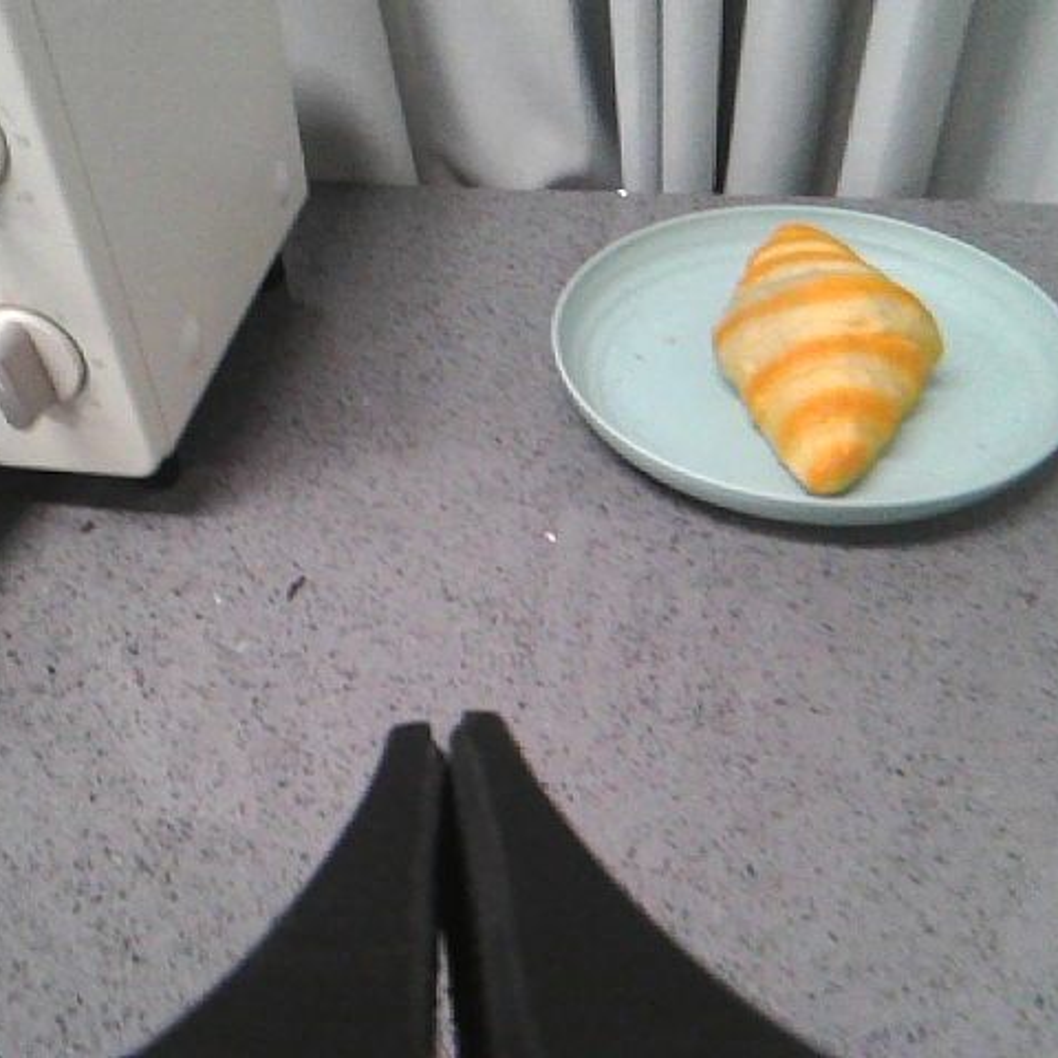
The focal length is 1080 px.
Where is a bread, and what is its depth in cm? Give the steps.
Pixel: (827, 347)
Opposite edges: (731, 298), (901, 421)
Size in pixels = sqrt((901 - 731)^2 + (421 - 298)^2) = 210 px
True size ≈ 8.2 cm
Depth = focal length * true size / size in pixels = 1080 * 8.2 / 210 = 42.2 cm
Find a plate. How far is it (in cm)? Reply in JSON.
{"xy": [1003, 402], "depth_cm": 42.6}
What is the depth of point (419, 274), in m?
0.54
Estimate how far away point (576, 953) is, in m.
0.07
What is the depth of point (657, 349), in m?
0.47
